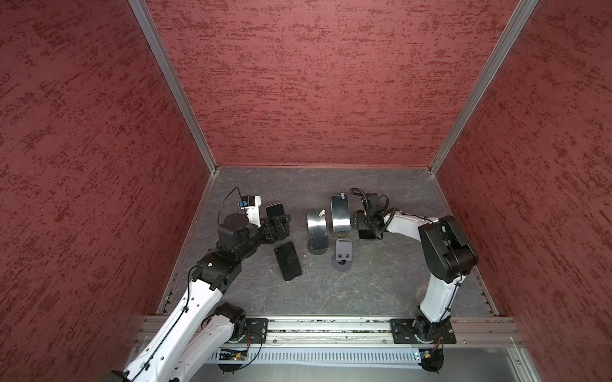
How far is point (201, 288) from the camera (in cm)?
48.6
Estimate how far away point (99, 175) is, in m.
0.603
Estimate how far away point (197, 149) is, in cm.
113.0
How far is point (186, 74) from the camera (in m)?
0.890
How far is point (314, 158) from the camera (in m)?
1.222
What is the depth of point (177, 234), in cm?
95.9
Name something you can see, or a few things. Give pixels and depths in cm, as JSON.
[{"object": "black phone", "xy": [273, 212], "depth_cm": 91.2}, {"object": "reflective phone on centre stand", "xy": [318, 244], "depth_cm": 88.5}, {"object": "white slotted cable duct", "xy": [236, 357], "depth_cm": 72.8}, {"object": "dark round centre stand", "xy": [318, 252], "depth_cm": 92.4}, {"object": "aluminium front rail", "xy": [280, 330], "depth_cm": 77.0}]
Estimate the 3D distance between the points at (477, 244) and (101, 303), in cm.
128.3
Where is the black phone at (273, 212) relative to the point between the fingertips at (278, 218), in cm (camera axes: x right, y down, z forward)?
-4.5, -0.5, 17.1
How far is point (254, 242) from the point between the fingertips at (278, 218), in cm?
14.3
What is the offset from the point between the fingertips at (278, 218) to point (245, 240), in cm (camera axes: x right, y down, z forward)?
-5.3, 3.0, -17.7
